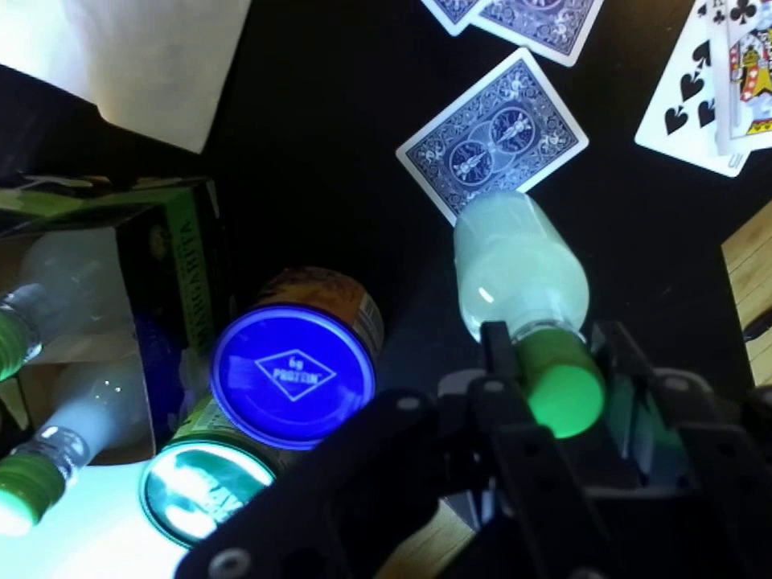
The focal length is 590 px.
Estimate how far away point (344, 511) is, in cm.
9.3
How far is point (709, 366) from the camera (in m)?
0.684
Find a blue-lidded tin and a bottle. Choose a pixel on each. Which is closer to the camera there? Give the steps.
Blue-lidded tin: at (299, 348), depth ≈ 30.6 cm
Bottle: at (99, 420), depth ≈ 25.7 cm
Comparison: 25.7 < 30.6
Answer: bottle
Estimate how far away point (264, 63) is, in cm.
30.8
